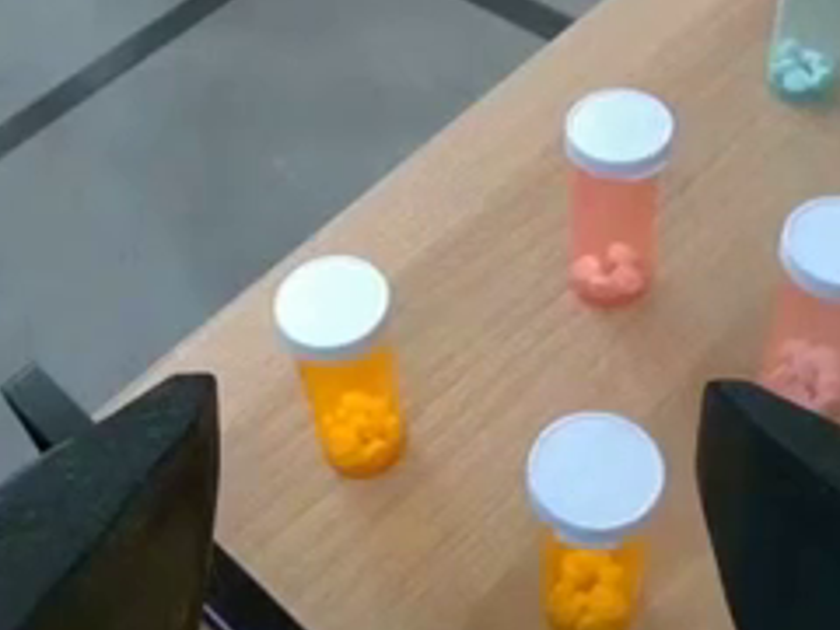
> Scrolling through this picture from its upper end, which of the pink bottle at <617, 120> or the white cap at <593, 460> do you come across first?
The pink bottle.
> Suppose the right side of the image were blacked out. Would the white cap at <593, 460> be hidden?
Yes.
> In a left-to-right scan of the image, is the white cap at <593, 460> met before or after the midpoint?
After.
